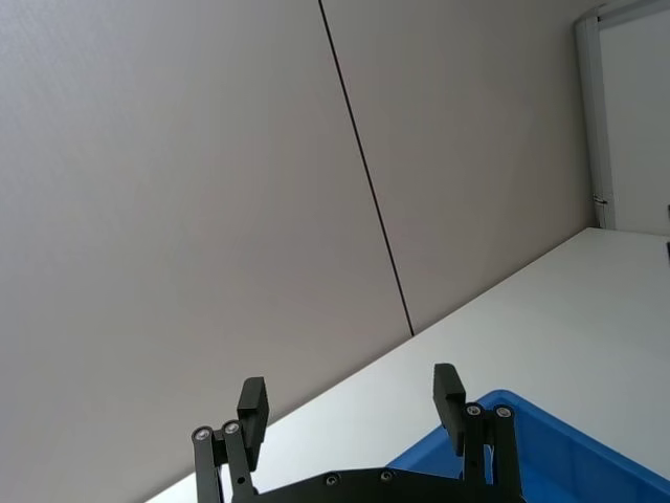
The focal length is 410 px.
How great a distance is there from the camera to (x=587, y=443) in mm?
287

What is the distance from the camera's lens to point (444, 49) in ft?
1.83

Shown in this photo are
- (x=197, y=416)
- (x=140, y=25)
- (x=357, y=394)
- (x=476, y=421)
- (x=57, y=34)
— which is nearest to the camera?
(x=476, y=421)

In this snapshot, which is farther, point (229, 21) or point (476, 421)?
point (229, 21)

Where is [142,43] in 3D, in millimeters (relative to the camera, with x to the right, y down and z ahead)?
(-188, -195, 396)

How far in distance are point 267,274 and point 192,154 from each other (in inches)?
6.21

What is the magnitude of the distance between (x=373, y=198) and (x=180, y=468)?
1.307ft

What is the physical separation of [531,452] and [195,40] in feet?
1.63

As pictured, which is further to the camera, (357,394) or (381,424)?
(357,394)

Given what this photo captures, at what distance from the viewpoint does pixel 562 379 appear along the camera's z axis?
440 millimetres

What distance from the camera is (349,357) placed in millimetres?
562

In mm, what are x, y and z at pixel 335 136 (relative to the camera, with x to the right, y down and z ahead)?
(-2, -132, 504)

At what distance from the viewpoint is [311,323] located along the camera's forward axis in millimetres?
528

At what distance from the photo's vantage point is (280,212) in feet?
1.59

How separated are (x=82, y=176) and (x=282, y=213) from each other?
0.20m

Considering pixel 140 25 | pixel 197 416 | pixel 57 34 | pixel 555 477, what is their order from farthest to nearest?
pixel 197 416 → pixel 140 25 → pixel 57 34 → pixel 555 477

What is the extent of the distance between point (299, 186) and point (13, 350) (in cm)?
32.9

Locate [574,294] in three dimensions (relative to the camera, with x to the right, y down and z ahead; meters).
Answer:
(0.333, 0.070, 0.575)

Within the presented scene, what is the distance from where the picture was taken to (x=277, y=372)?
1.689 ft

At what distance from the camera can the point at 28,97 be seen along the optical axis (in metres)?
0.36

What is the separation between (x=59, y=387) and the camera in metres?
0.41

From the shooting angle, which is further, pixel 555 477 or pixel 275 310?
pixel 275 310

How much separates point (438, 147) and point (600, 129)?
0.31 meters
